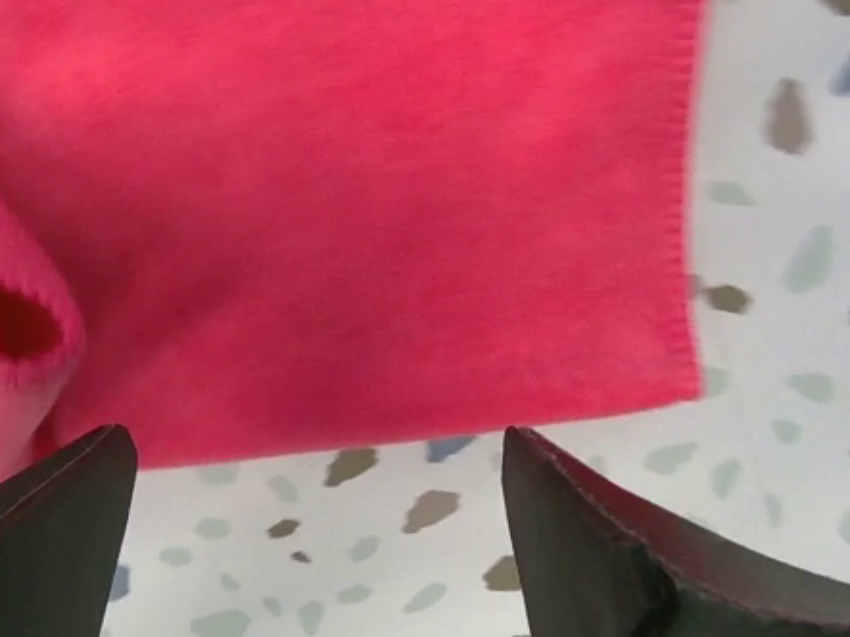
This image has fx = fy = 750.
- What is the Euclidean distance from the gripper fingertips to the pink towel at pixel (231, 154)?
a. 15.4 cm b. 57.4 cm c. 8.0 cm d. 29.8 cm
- c
